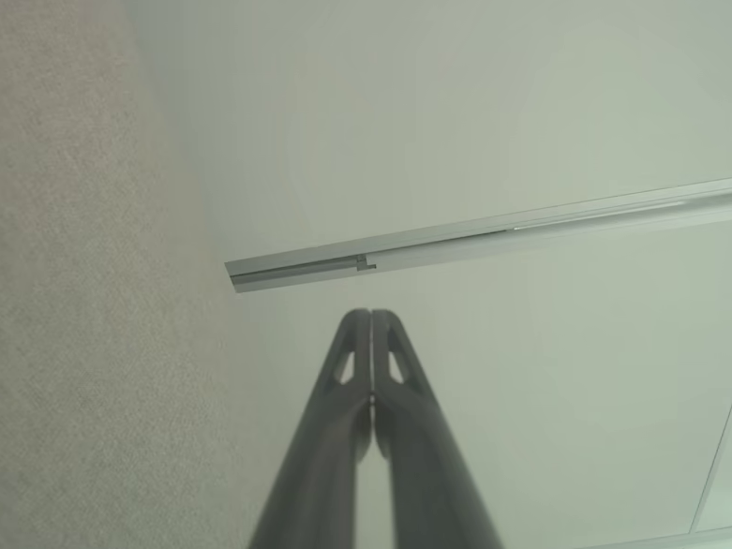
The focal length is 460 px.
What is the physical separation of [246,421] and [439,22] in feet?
1.909

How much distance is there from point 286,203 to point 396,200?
0.601ft

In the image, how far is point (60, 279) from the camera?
8.64 inches

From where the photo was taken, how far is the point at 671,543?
1273 millimetres

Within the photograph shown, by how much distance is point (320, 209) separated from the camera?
0.774 meters

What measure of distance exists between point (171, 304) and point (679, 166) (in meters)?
0.820

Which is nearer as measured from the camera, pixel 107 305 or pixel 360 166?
pixel 107 305

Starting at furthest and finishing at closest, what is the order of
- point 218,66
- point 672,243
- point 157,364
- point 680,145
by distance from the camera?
point 672,243, point 680,145, point 218,66, point 157,364

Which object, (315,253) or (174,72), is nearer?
(174,72)

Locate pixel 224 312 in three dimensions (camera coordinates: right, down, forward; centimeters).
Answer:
(-13.0, 3.5, 42.4)

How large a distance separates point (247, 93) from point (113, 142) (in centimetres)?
42.7

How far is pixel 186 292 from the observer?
0.353 meters

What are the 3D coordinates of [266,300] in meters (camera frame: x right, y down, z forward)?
(-0.186, 0.049, 0.863)

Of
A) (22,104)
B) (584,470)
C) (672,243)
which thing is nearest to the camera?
(22,104)

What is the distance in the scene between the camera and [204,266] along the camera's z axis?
0.402 meters

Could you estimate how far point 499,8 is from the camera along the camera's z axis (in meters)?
0.644

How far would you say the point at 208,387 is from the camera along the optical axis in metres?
0.350

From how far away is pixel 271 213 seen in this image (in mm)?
773

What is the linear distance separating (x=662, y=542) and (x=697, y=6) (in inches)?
54.60

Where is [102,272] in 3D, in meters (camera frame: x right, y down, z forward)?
(-0.145, -0.001, 0.254)

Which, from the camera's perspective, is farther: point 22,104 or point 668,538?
point 668,538

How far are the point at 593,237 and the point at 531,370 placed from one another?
308mm

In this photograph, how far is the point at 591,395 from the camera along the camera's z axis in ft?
3.259
